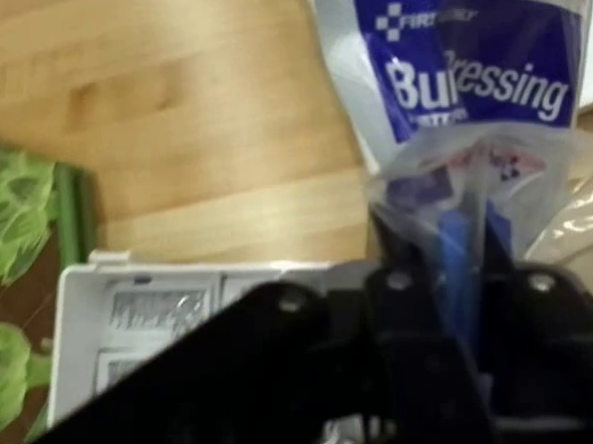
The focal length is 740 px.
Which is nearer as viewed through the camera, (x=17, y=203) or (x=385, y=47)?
(x=385, y=47)

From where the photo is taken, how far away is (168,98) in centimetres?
39.1

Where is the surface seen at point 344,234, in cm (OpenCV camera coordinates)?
(2.3, 0.5, 35.2)

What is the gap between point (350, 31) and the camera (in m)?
0.154

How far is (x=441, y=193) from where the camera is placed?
0.151 meters

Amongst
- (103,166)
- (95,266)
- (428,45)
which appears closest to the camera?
(428,45)

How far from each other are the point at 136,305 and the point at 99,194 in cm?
6.5

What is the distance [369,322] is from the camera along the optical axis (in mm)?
116

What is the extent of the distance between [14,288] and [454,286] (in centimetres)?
31.3

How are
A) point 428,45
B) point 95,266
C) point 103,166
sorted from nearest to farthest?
1. point 428,45
2. point 95,266
3. point 103,166

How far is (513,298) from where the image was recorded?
0.411 ft

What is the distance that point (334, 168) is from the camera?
1.176 ft

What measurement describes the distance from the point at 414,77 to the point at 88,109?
28.7 cm

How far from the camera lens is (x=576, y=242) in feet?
1.050

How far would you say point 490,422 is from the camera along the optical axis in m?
0.089

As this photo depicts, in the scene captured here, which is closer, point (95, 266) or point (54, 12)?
point (95, 266)

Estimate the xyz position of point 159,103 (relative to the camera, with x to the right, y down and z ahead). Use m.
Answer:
(-0.074, -0.064, 0.392)

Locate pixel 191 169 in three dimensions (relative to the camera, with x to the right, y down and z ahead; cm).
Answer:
(-5.4, -2.7, 38.1)

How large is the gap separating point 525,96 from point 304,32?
0.772 ft

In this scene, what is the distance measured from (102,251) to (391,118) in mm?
264

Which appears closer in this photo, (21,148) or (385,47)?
(385,47)

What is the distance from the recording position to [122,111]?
0.397 meters
